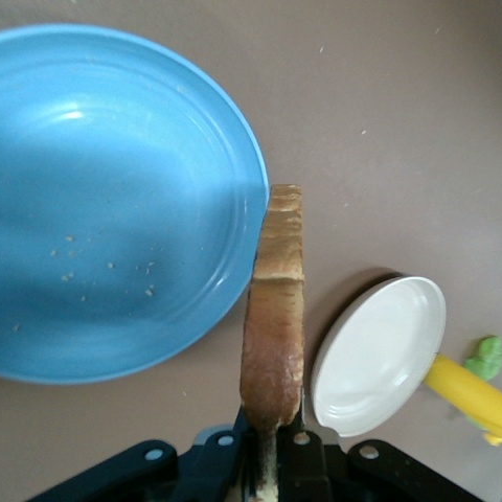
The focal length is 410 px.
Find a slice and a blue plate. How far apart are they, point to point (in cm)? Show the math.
Slice: pixel (274, 304), depth ≈ 12.5 cm
Blue plate: pixel (97, 210), depth ≈ 22.9 cm
Gap across the image ≈ 11.4 cm
Depth gap = 22.9 - 12.5 = 10.4 cm
Total distance = sqrt(gap across the image^2 + depth gap^2) = sqrt(11.4^2 + 10.4^2) = 15.4 cm
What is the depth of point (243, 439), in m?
0.119
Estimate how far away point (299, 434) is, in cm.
12.1
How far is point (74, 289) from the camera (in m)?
0.237
